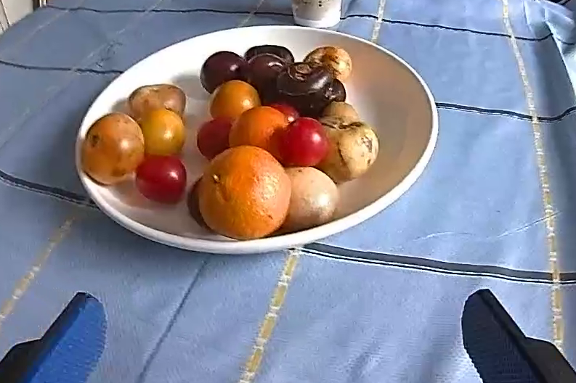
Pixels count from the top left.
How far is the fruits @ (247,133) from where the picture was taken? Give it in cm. Estimated at 26.6cm.
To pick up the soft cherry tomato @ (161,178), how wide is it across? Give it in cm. I'd estimate 3.3cm.
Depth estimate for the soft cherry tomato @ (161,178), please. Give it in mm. Estimated at 270mm.
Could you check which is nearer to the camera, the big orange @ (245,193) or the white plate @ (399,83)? The big orange is in front.
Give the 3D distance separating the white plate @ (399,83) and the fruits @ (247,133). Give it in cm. My estimate is 14.2cm.
